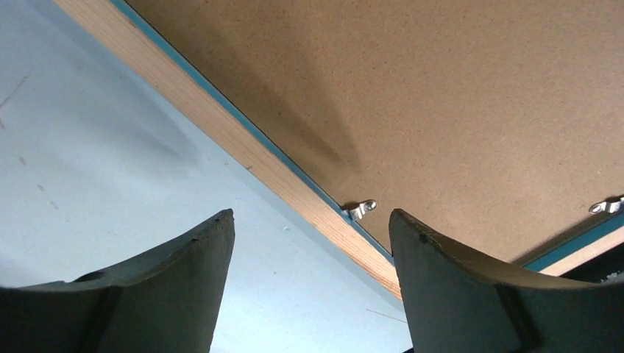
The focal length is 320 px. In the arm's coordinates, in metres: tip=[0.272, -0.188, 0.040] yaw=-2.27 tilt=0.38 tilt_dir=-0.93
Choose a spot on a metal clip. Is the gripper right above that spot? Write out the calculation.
Metal clip: pixel (356, 209)
Going straight down, the gripper lands at: (309, 204)
Gap right in the image ≈ 0.027 m
Gap up in the image ≈ -0.013 m
Image right, in the arm's axes = (cos(yaw), sin(yaw)) = (cos(-2.27), sin(-2.27)) = (-0.644, -0.765)
Image up, in the arm's axes = (-sin(yaw), cos(yaw)) = (0.765, -0.644)
Move = gap right × image right + gap up × image up = 0.027 × (-0.644, -0.765) + (-0.013) × (0.765, -0.644) = (-0.027, -0.012) m
Goal = tip + move = (0.272, -0.188) + (-0.027, -0.012) = (0.245, -0.200) m
Length of the move = √((-0.027)² + (-0.012)²) = 0.030 m
Lined up (within 0.02 m)? 0.030 ≥ 0.02, so no
